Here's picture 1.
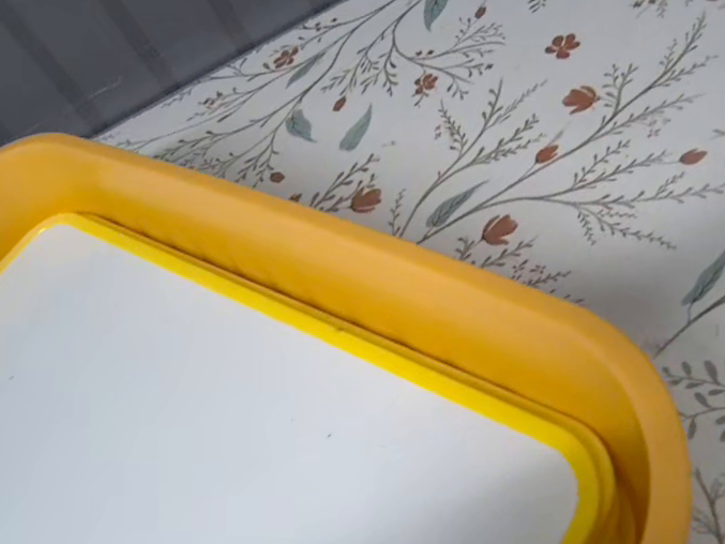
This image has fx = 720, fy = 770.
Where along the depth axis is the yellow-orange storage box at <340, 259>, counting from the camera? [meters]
0.223 meters or so.
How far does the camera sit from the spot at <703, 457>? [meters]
It's 0.204 meters away.
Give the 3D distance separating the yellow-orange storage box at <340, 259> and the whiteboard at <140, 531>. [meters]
Estimated: 0.094 meters.
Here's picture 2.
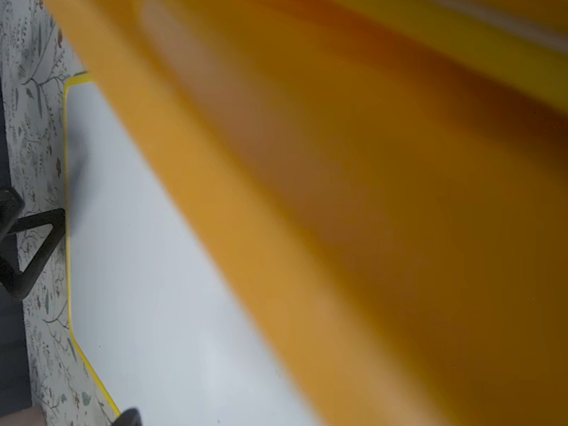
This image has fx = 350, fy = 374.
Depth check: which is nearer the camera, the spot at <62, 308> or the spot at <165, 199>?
That would be the spot at <165, 199>.
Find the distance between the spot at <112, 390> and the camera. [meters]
Around 0.252 meters.
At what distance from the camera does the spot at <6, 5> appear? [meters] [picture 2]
Depth: 0.461 meters.
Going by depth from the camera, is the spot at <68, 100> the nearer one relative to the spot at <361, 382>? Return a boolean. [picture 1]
False
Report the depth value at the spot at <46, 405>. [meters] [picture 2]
Somewhere near 0.434 meters.
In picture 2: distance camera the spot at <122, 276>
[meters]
It's 0.225 meters away.
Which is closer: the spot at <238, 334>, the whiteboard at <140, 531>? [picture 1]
That's the whiteboard at <140, 531>.
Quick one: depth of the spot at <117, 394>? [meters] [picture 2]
Estimated at 0.243 meters.
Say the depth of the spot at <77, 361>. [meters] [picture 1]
0.275 meters.
